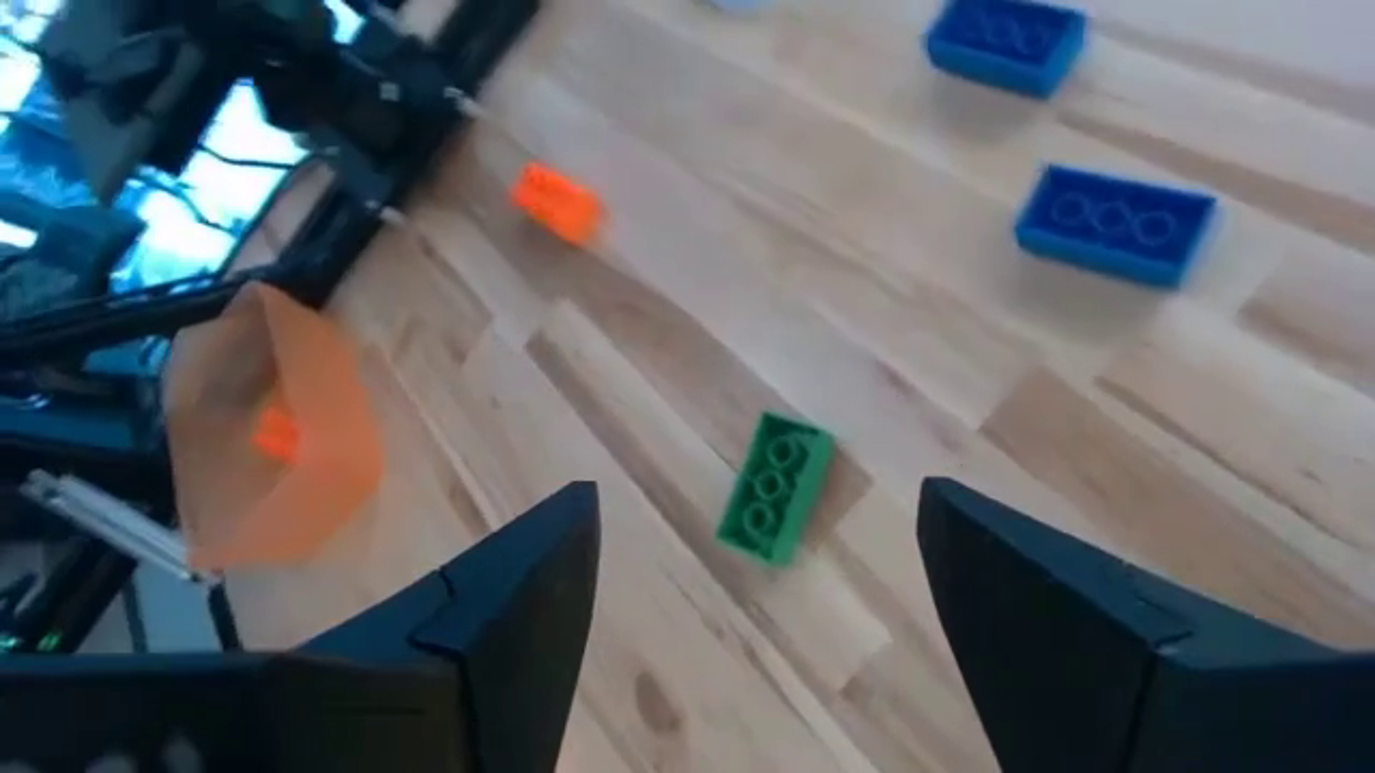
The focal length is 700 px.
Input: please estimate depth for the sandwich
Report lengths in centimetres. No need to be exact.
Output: sandwich not visible
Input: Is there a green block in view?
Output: yes
